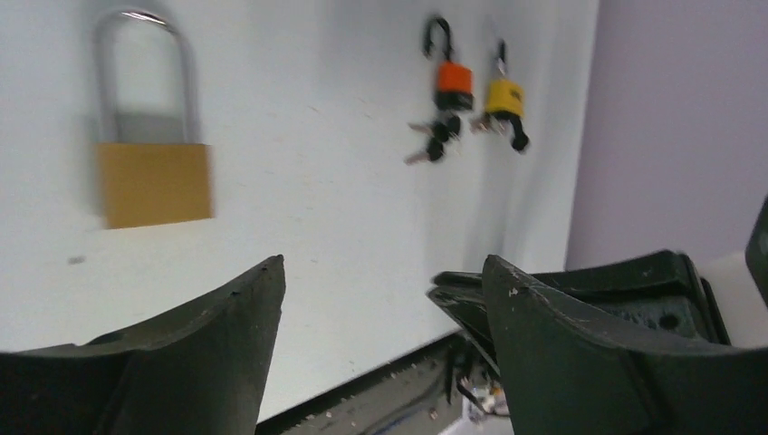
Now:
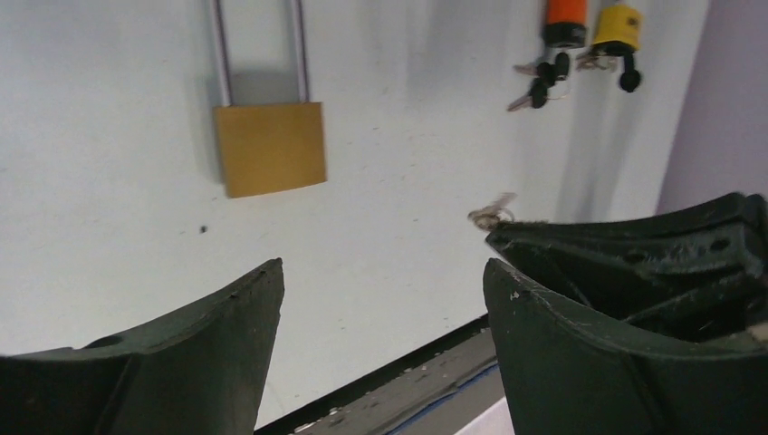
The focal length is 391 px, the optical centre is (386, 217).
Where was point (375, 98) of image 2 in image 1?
[268, 145]
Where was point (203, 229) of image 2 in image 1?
[74, 261]
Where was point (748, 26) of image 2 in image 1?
[619, 106]
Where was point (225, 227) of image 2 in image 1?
[99, 260]
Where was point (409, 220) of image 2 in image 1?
[307, 261]
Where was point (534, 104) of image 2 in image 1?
[431, 159]
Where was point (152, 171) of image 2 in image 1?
[19, 200]
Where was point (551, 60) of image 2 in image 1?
[444, 121]
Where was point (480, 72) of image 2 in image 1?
[375, 128]
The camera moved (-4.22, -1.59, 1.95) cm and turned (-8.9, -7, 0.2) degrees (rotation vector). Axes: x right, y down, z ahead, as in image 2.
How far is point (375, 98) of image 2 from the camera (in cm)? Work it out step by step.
In image 1: (268, 145)
Lens distortion: small
Corrected for the turn = (268, 145) rotated by (8.9, 7, -0.2) degrees = (315, 83)
Disparity in x = 315 - 375 = -60 px
Pixels from centre = 315 - 386 = -71 px
Depth = (focal length × move right - pixels from centre × move ahead) / disparity = (391 × (-4.22) - (-71) × 1.95) / (-60) = (-1650.02 - (-138.45)) / (-60) = -1511.57 / (-60) = 25.2 cm
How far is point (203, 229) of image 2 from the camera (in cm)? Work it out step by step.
In image 1: (74, 261)
Lens distortion: small
Corrected for the turn = (74, 261) rotated by (8.9, 7, -0.2) degrees = (147, 200)
Disparity in x = 147 - 203 = -56 px
Pixels from centre = 147 - 386 = -239 px
Depth = (focal length × move right - pixels from centre × move ahead) / disparity = (391 × (-4.22) - (-239) × 1.95) / (-56) = (-1650.02 - (-466.05)) / (-56) = -1183.97 / (-56) = 21.1 cm
